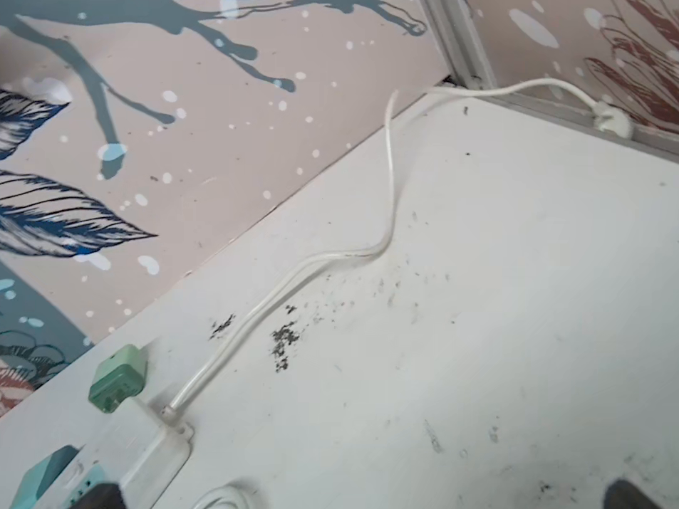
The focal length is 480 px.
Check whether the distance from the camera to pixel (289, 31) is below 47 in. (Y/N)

Y

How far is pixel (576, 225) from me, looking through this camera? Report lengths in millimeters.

~304 mm

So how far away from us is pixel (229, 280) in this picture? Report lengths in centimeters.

~50.9 cm

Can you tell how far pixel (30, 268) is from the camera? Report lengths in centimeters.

~57.3 cm

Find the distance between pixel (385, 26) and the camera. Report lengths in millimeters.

~567 mm

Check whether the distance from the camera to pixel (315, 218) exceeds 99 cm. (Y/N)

N

